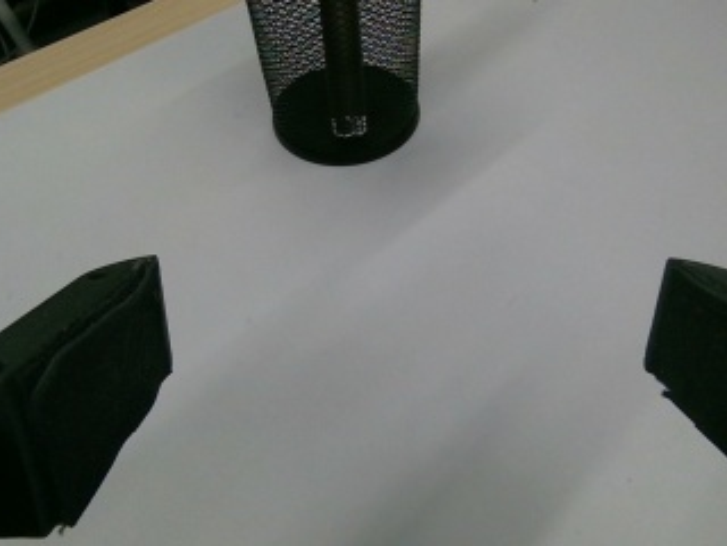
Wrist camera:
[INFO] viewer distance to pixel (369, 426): 18 cm.
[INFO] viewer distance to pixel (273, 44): 22 cm.
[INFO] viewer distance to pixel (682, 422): 18 cm.
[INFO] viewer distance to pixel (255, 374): 20 cm.
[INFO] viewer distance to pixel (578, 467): 17 cm.
